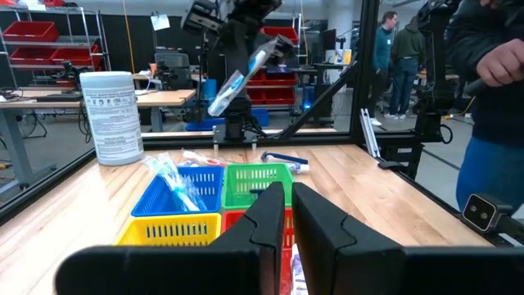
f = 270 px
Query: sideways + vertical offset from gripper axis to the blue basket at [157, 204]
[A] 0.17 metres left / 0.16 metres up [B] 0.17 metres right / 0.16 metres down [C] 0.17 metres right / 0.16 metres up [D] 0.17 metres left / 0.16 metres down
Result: D
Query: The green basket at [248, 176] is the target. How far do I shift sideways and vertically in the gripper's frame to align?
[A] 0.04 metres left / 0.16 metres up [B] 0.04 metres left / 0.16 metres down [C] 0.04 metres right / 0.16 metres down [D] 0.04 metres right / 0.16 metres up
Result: B
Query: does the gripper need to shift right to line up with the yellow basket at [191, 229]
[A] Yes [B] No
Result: B
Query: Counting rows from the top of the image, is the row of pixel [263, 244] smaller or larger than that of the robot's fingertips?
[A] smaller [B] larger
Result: B
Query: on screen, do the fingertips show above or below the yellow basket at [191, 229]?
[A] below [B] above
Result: B
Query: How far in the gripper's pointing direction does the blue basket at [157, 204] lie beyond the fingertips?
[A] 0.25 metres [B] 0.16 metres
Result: A
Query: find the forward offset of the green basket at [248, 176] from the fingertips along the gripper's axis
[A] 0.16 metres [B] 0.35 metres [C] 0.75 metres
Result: B
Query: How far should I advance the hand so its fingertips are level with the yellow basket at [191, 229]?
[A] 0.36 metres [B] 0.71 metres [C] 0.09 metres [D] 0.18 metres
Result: D
